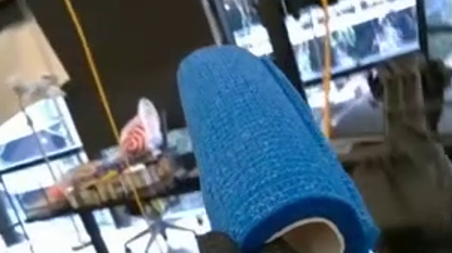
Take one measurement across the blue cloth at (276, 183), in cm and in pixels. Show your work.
Actual size ≈ 3.6 cm
Endpoints: (212, 221), (331, 152)
Apparent size = √((331 − 212)² + (221 − 152)²) = 138 px
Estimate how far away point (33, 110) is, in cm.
429.7
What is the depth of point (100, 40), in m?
3.665
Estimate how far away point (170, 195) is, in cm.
238.3
